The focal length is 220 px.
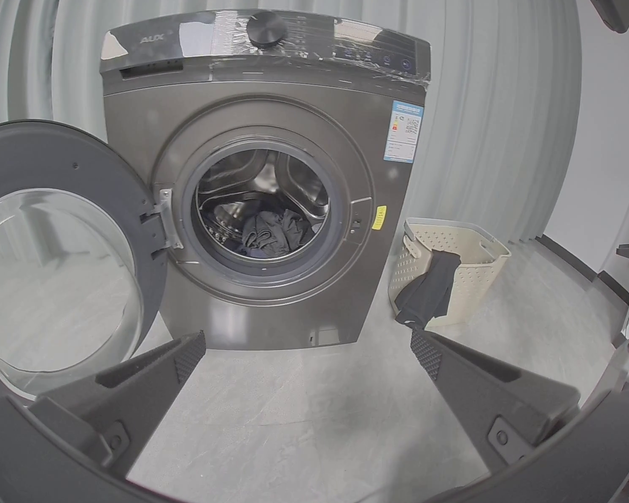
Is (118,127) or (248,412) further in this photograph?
(248,412)

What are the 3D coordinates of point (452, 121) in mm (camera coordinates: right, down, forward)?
(690, -618, 853)

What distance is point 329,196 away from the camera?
0.41 m

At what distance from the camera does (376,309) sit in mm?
881

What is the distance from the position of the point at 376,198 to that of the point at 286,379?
1.858 feet

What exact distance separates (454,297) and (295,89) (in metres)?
0.81

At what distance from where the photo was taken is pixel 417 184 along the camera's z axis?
3.382ft

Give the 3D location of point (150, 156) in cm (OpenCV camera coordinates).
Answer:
(-29.2, -16.2, 30.3)

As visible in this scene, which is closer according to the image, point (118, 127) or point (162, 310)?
point (118, 127)

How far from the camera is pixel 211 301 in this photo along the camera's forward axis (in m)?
0.51

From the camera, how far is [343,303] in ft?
1.93

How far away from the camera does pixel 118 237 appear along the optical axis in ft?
0.89

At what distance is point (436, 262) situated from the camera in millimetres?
600

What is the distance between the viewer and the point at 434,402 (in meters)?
0.56

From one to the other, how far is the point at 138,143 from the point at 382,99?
43.8cm

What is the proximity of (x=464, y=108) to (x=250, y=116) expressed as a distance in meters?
1.12

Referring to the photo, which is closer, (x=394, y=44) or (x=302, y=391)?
(x=394, y=44)

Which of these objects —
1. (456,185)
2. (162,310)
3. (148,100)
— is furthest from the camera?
(456,185)

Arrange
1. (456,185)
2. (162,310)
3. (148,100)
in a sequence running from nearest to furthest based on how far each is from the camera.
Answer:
1. (148,100)
2. (162,310)
3. (456,185)

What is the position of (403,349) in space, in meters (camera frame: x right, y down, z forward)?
(0.318, 0.353, 0.730)

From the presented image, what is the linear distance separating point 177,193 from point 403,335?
0.84m

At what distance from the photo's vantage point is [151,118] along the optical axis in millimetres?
265

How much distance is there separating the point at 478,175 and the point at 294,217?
114.7cm
